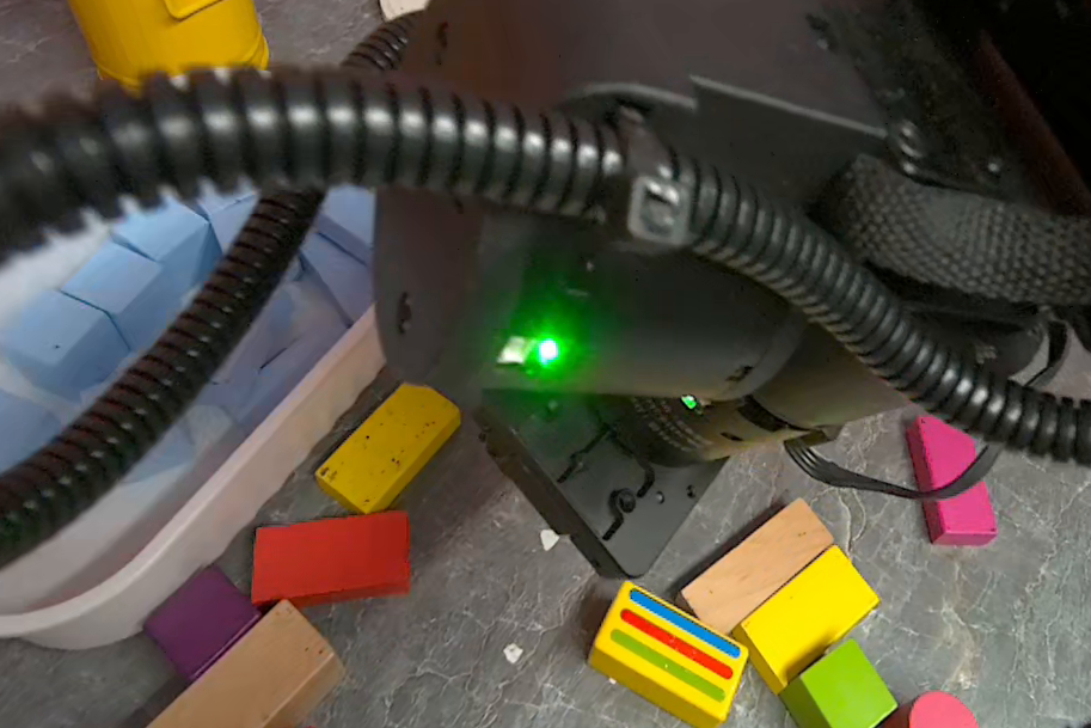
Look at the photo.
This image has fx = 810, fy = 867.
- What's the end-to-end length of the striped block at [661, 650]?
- around 57mm
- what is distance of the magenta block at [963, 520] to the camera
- around 390mm
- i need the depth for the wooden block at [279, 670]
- around 292mm
